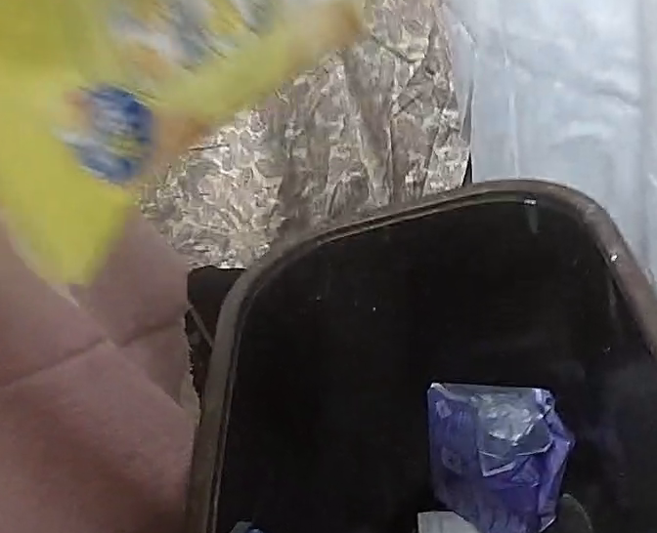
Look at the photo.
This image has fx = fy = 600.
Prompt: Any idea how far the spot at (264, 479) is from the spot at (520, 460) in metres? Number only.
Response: 0.204

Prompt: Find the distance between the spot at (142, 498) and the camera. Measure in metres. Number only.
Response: 0.227

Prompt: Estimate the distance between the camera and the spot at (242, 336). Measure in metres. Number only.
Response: 0.316

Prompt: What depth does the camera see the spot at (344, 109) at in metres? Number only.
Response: 0.749

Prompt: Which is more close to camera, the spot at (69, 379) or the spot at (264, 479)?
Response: spot at (69, 379)

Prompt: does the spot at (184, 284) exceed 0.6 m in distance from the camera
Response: No

